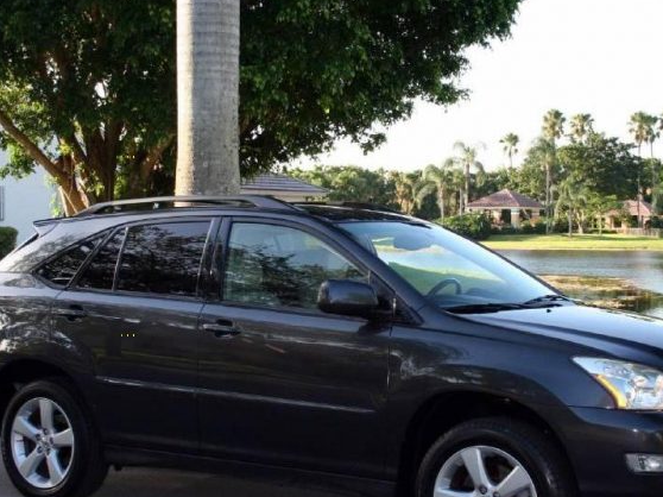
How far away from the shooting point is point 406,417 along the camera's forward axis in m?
5.72

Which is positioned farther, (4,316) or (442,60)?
(442,60)

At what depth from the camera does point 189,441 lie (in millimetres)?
6482

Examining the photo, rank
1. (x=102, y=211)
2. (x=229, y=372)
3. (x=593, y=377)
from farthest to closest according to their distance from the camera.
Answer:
(x=102, y=211), (x=229, y=372), (x=593, y=377)

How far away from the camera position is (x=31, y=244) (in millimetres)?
7560

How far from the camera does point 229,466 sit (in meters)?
6.35

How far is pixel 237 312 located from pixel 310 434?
83 cm

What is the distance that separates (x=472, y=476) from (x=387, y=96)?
13817mm

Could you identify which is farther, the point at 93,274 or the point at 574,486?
the point at 93,274

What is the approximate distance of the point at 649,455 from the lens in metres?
5.17

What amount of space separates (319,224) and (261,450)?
4.21 feet

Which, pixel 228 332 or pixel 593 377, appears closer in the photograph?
pixel 593 377

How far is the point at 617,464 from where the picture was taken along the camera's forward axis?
5191mm

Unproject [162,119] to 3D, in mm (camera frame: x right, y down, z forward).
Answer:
(-2575, -1960, 17460)

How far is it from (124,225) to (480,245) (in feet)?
7.47

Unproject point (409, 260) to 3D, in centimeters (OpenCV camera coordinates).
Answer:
(43, 7, 629)

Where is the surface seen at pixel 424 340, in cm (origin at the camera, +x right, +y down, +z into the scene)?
(47, 46, 571)

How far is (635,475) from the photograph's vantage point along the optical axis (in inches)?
203

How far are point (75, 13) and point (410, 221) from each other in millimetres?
11518

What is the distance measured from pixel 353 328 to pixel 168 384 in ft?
4.11

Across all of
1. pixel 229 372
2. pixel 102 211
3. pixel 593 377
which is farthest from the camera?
pixel 102 211

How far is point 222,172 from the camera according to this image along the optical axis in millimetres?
10585

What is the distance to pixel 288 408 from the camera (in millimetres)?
6079
